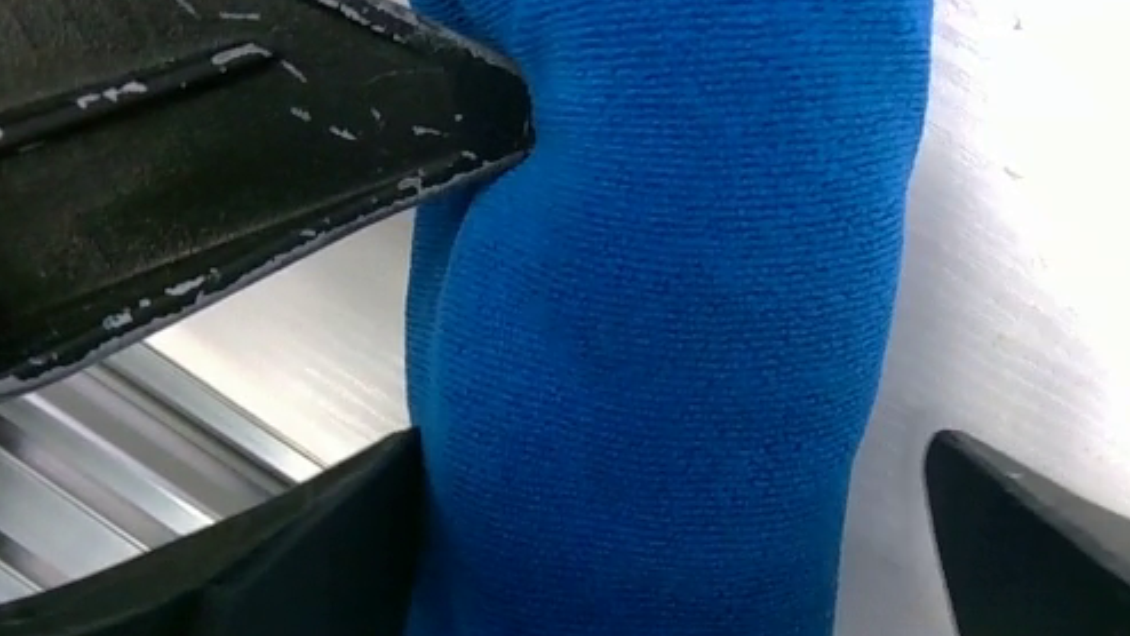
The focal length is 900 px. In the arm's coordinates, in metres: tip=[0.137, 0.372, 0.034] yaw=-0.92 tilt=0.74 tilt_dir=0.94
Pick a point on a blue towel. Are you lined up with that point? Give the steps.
Blue towel: pixel (650, 319)
Spot straight below the gripper: (677, 454)
Offset right in the image ≈ 0.006 m, after correcting for the viewing angle (in raw pixels, the point is left of the landing spot)
Offset up in the image ≈ 0.027 m
Image right, in the arm's axes = (cos(yaw), sin(yaw)) = (cos(-0.92), sin(-0.92)) = (0.606, -0.796)
Image up, in the arm's axes = (-sin(yaw), cos(yaw)) = (0.796, 0.606)
Move = offset right · image right + offset up · image up = 0.006 · (0.606, -0.796) + 0.027 · (0.796, 0.606) = (0.025, 0.012) m
Target = tip + move = (0.137, 0.372) + (0.025, 0.012) = (0.162, 0.384) m
Length of the move = √(0.025² + 0.012²) = 0.028 m
Lined up (within 0.02 m)? 0.028 ≥ 0.02, so no
